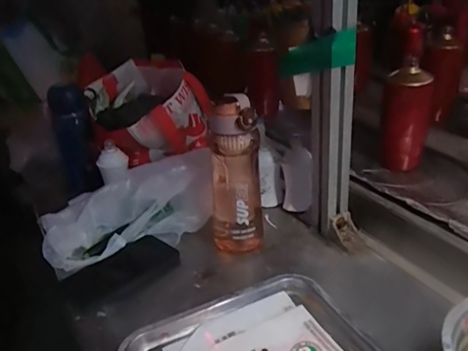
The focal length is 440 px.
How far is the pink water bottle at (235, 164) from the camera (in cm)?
63.4
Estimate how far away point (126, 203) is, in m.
0.622
